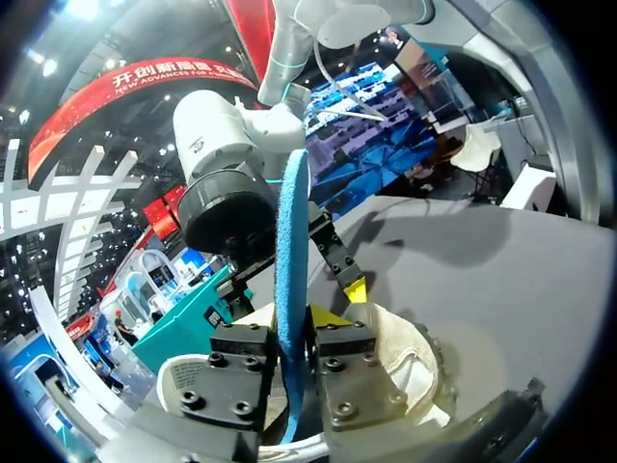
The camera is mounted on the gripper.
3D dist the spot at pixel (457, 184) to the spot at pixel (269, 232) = 2.66 metres
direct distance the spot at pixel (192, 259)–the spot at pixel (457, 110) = 8.13 metres
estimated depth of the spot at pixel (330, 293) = 0.38 metres
